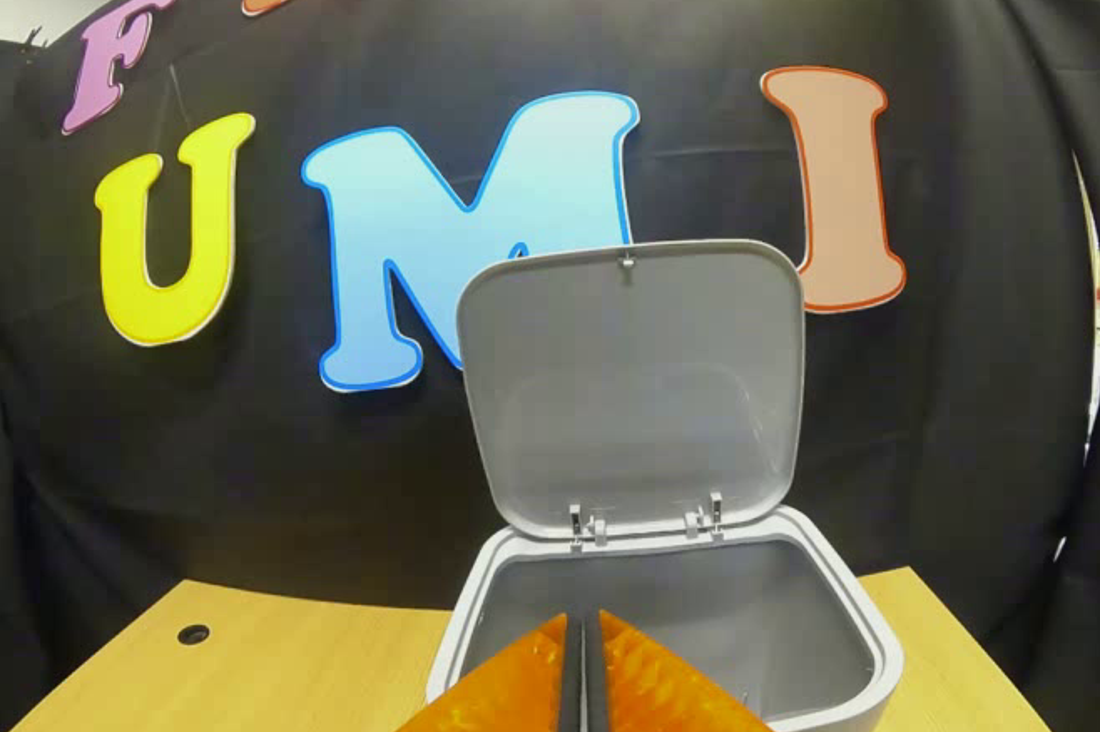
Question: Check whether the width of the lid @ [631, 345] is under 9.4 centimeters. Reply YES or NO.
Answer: NO.

